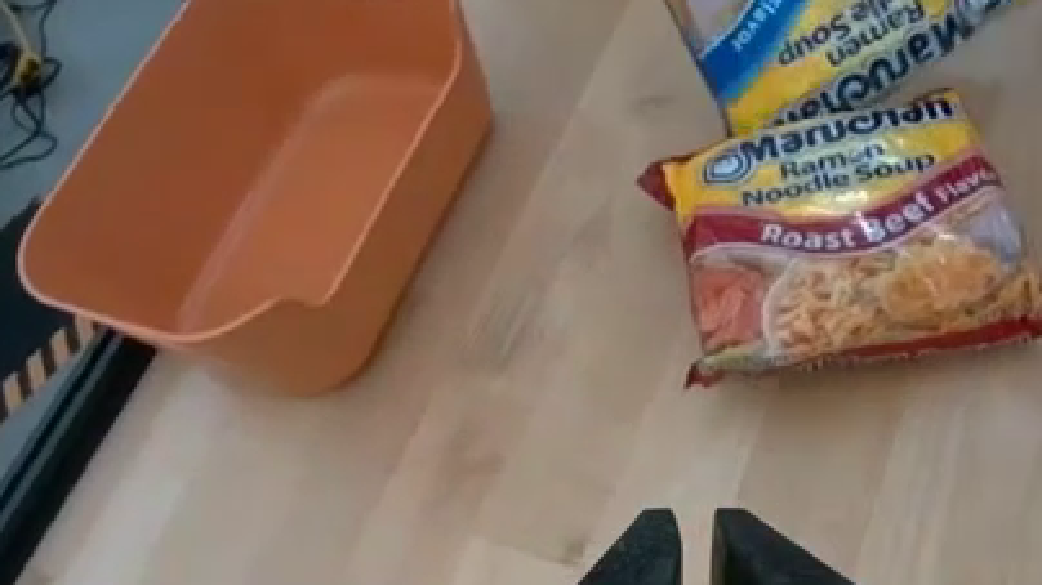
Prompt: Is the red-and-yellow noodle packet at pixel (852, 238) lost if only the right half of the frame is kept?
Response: no

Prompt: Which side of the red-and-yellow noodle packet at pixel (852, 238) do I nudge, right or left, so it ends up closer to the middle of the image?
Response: right

